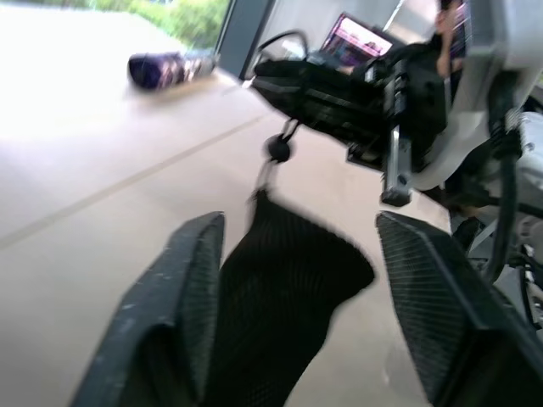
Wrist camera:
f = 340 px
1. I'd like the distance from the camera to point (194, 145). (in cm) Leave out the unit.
43.4
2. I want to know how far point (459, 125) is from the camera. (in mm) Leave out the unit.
154
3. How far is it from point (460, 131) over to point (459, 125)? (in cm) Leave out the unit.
0.3
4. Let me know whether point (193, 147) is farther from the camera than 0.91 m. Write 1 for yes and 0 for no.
0
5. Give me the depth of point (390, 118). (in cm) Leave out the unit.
16.7
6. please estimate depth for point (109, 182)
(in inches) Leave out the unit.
12.7
